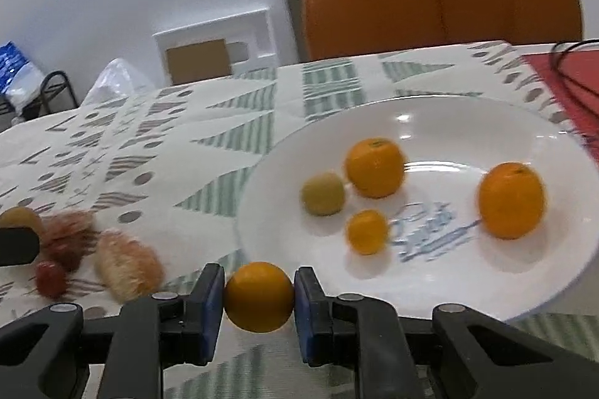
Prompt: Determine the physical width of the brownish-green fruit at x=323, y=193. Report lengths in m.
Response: A grasp on the brownish-green fruit at x=323, y=193 requires a jaw opening of about 0.027 m.

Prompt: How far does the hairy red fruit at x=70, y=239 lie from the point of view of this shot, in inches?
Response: Seen from the camera, the hairy red fruit at x=70, y=239 lies at a depth of 12.3 in.

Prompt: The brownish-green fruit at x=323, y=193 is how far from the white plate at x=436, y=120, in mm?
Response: Measured in 3D, the distance from the white plate at x=436, y=120 to the brownish-green fruit at x=323, y=193 is 98 mm.

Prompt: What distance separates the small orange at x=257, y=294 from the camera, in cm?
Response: Seen from the camera, the small orange at x=257, y=294 lies at a depth of 12.5 cm.

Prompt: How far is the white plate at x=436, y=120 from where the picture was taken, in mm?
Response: The white plate at x=436, y=120 sits 304 mm from the camera.

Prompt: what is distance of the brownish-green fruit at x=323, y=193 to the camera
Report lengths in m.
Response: Seen from the camera, the brownish-green fruit at x=323, y=193 lies at a depth of 0.278 m.

